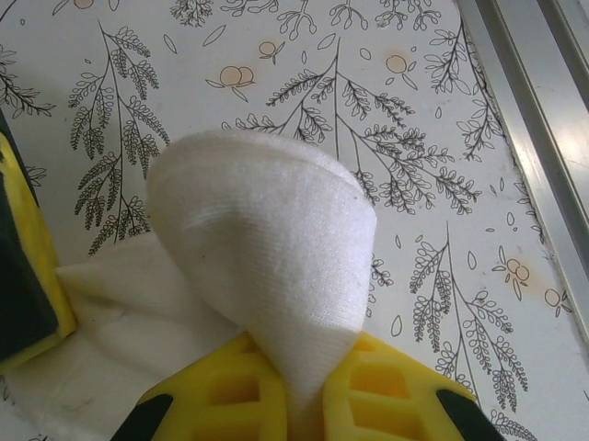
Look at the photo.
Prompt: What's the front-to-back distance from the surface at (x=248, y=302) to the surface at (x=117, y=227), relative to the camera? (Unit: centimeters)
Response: 5.4 cm

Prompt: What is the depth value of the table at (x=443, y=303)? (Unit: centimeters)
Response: 12.3 cm

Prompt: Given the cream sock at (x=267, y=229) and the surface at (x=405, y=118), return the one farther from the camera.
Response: the surface at (x=405, y=118)

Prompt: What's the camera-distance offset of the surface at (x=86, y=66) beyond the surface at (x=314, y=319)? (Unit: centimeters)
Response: 7.4 cm

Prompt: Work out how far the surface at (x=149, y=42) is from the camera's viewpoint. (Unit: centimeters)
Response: 14.7 cm

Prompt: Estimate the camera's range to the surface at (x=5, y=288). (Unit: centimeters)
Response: 6.1 cm

